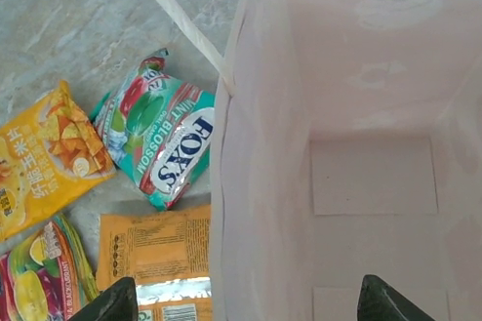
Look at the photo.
How far must the jaws travel forward to reach the level of the large orange pouch at 47,156?
Options: 43.4 cm | 63.5 cm | 29.7 cm

29.7 cm

What direction, left or right, puts the gripper in line with the large orange pouch at 47,156?
Options: right | left

left

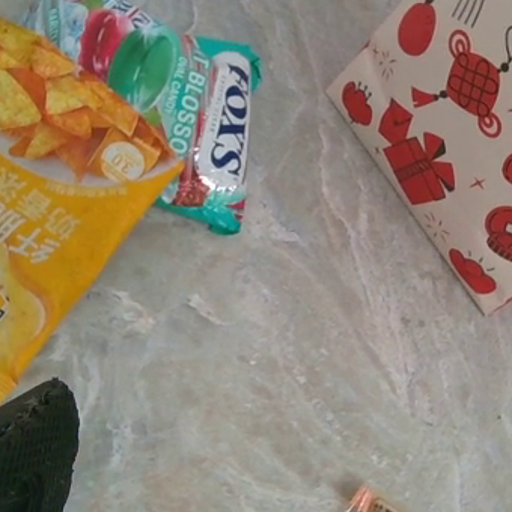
How far must the jaws travel forward to reach the level of the green packet at 192,85?
Options: 43.5 cm | 25.8 cm

25.8 cm

What direction, left or right, puts the gripper in line with the yellow packet at 5,198?
Options: right | left

left

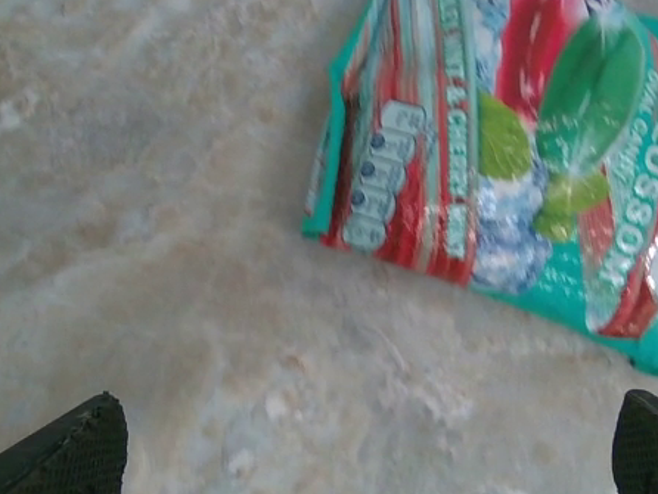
How far must the jaws travel forward to reach the level of the packet?
Options: 18.4 cm | 4.2 cm | 8.8 cm

8.8 cm

What direction, left or right, puts the gripper in line with the packet?
Options: left | right

right

